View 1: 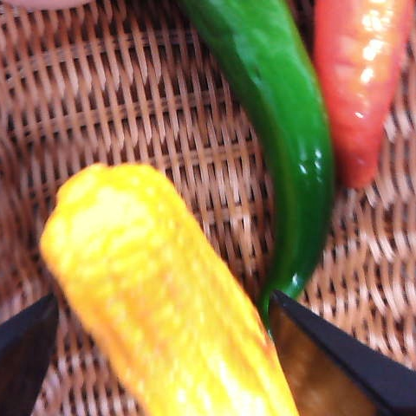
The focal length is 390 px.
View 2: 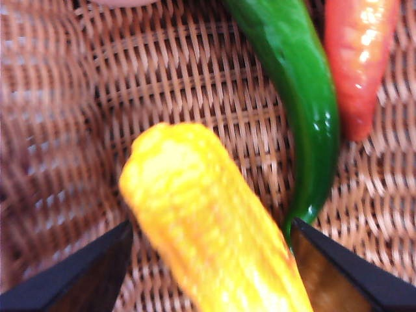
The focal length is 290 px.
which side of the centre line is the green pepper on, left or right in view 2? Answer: Right.
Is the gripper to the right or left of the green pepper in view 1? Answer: Left.
